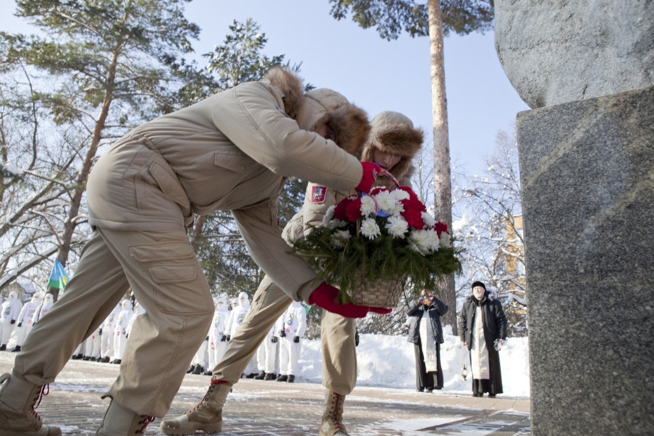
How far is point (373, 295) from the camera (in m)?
2.512
